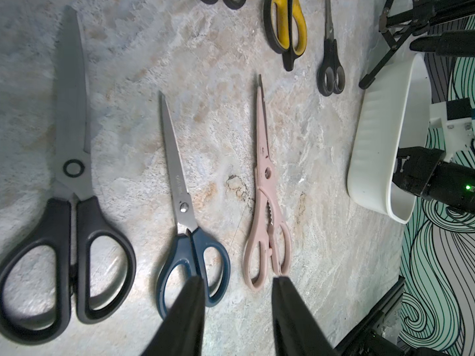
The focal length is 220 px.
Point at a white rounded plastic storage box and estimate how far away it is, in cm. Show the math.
Position in the image: (392, 125)
Edge pixels: (377, 211), (403, 61)
Size in pixels = √((403 − 377)² + (211 − 61)²) = 152 px
True size ≈ 21.4 cm
Distance from the camera = focal length × true size ÷ size in pixels = 220 × 21.4 ÷ 152 = 31.0 cm
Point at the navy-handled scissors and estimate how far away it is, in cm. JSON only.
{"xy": [191, 243], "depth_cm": 17.8}
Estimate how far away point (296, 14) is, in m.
0.23
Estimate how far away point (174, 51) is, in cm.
16.3
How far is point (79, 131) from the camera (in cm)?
12.6
